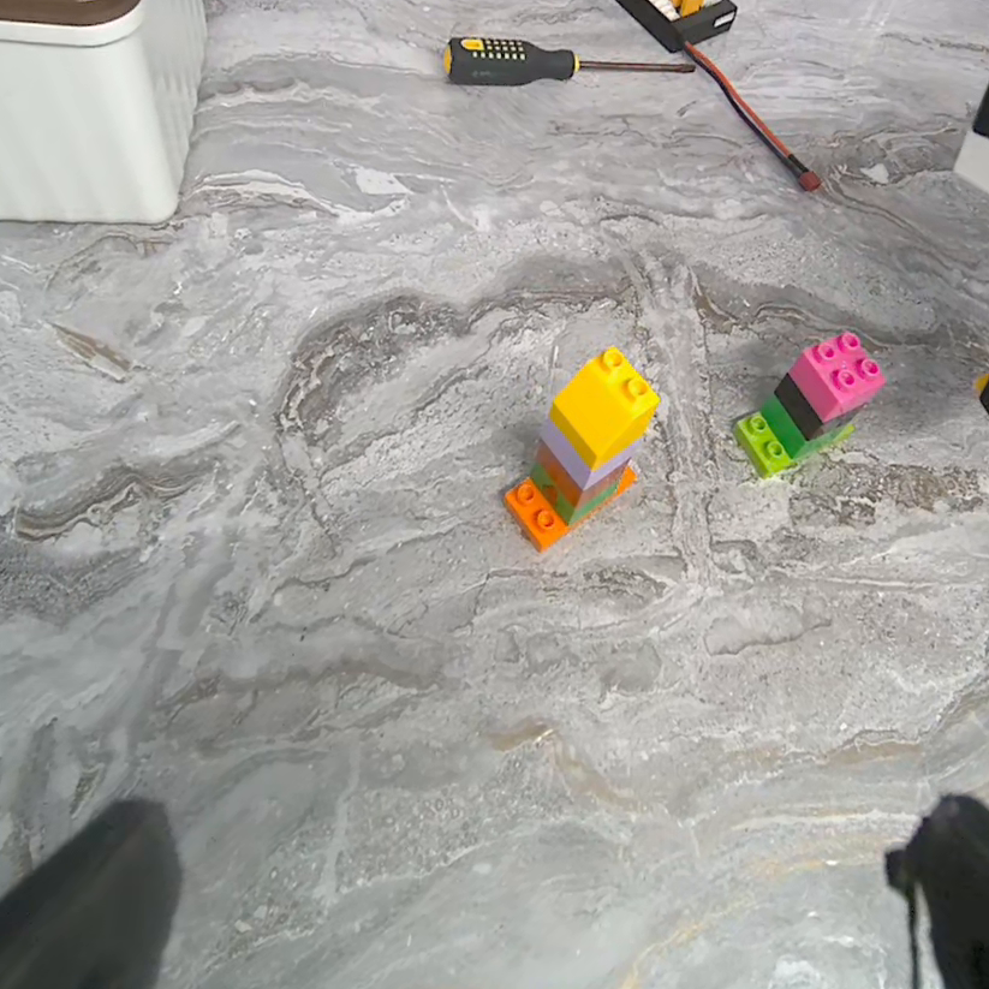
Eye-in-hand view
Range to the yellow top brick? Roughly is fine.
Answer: ~34 centimetres
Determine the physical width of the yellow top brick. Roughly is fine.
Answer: ~4 centimetres
